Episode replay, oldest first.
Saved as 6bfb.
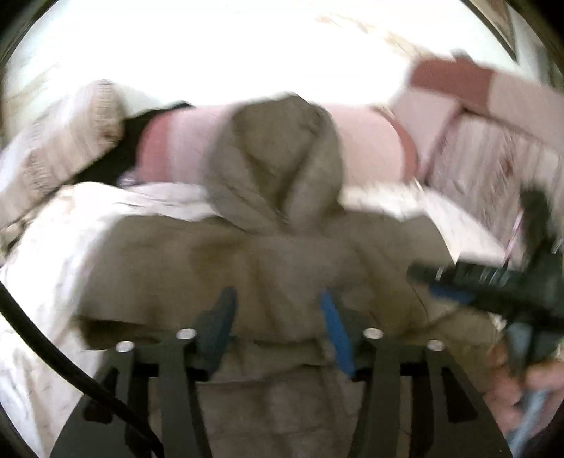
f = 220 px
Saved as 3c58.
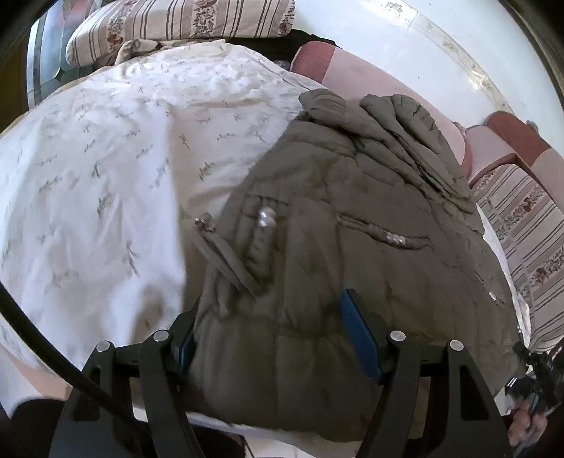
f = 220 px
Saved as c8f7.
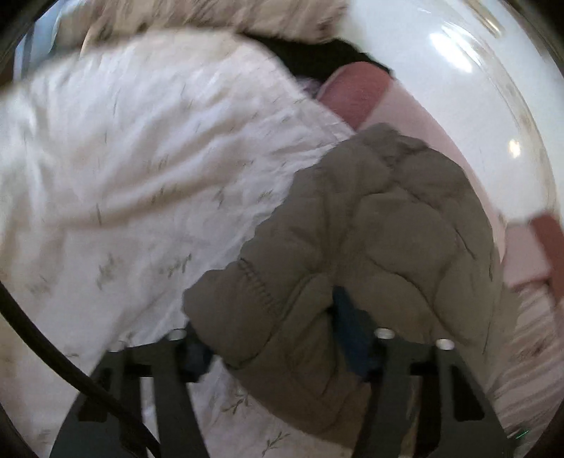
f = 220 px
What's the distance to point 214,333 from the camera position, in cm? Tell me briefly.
The distance from the camera to point 214,333 is 7.9 cm.
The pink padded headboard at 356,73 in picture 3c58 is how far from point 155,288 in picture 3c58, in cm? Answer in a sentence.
From point 155,288 in picture 3c58 to the pink padded headboard at 356,73 in picture 3c58 it is 72.4 cm.
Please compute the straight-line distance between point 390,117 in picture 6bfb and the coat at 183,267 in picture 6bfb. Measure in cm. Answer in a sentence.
From point 390,117 in picture 6bfb to the coat at 183,267 in picture 6bfb it is 79.9 cm.
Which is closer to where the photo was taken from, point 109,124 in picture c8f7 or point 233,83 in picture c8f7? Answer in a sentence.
Comparing point 109,124 in picture c8f7 with point 233,83 in picture c8f7, the nearer to the camera is point 109,124 in picture c8f7.
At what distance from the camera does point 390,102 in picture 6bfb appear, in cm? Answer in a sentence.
Point 390,102 in picture 6bfb appears at a camera distance of 69.8 cm.
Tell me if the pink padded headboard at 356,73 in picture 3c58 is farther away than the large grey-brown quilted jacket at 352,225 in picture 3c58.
Yes
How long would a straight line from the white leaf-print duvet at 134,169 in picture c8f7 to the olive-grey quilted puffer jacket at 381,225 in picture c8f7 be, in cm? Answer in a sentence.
The real-world distance between the white leaf-print duvet at 134,169 in picture c8f7 and the olive-grey quilted puffer jacket at 381,225 in picture c8f7 is approximately 20.5 cm.
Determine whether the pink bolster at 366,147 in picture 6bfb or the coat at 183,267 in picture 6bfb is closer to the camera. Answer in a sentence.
Depth-wise, of the pink bolster at 366,147 in picture 6bfb and the coat at 183,267 in picture 6bfb, the nearer is the coat.
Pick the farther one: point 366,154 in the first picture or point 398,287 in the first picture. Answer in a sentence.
When point 366,154 in the first picture and point 398,287 in the first picture are compared by camera distance, the farther is point 366,154 in the first picture.
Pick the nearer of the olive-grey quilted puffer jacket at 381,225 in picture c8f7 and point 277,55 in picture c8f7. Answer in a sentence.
Depth-wise, of the olive-grey quilted puffer jacket at 381,225 in picture c8f7 and point 277,55 in picture c8f7, the nearer is the olive-grey quilted puffer jacket at 381,225 in picture c8f7.
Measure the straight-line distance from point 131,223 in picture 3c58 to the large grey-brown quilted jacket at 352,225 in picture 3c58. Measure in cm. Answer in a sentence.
The direct distance between point 131,223 in picture 3c58 and the large grey-brown quilted jacket at 352,225 in picture 3c58 works out to 16.1 cm.
